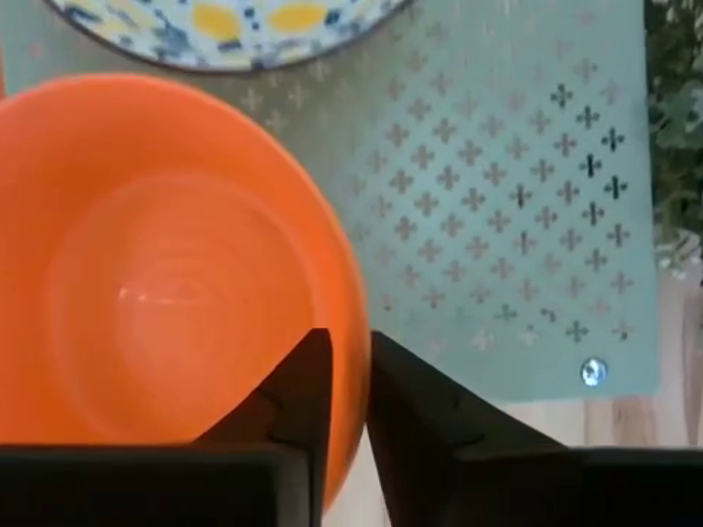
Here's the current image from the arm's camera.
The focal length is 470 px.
<question>Which one are the fingertips closer to: the orange bowl @ <120, 264> or the patterned bowl @ <202, 35>? Use a full sentence.</question>
<answer>Checking the orange bowl @ <120, 264> against the patterned bowl @ <202, 35>, the one nearer my gripper is the orange bowl.</answer>
